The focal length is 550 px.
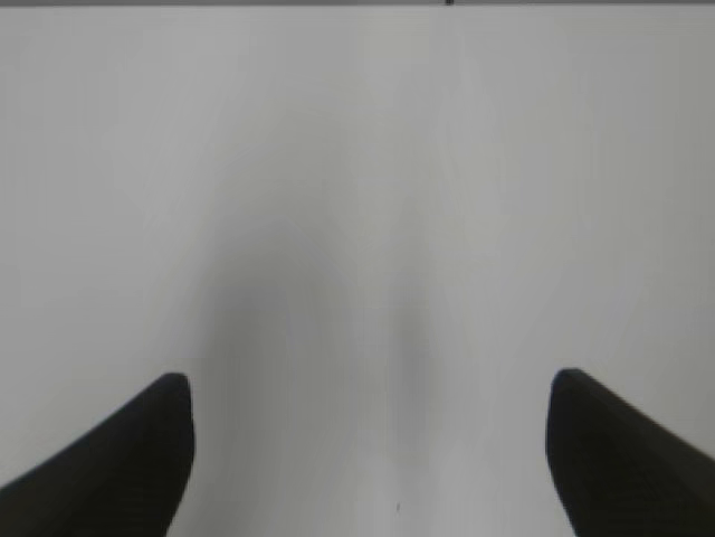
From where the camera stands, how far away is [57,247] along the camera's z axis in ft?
1.04

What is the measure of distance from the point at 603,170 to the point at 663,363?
0.11 m

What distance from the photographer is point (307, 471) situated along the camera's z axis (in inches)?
10.55

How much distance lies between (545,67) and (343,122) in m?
0.13

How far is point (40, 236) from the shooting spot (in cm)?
31.9

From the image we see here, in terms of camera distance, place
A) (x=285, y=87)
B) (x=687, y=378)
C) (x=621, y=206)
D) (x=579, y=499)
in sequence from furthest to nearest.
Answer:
(x=285, y=87) > (x=621, y=206) > (x=687, y=378) > (x=579, y=499)

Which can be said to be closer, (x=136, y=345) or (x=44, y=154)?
(x=136, y=345)

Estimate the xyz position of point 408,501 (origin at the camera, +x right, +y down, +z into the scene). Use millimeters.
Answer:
(24, 118, 261)

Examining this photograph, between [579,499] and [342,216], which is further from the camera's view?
[342,216]

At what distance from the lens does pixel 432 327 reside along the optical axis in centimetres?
28.8

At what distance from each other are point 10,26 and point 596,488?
0.44m

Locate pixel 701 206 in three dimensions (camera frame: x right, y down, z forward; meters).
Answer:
(0.187, -0.024, 0.301)

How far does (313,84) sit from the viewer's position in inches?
13.61

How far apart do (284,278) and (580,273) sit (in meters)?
0.16

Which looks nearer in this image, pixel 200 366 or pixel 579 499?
pixel 579 499

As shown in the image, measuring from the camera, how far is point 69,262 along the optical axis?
31.2 centimetres

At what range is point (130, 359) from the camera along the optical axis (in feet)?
0.96

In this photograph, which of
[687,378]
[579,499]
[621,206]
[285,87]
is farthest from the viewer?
[285,87]

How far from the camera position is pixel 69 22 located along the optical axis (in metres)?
0.37

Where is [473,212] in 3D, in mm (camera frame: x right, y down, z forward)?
(65, -22, 309)

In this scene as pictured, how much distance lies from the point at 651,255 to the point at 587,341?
60 millimetres

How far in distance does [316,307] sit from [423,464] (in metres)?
0.10

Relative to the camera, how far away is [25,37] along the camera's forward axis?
371 millimetres
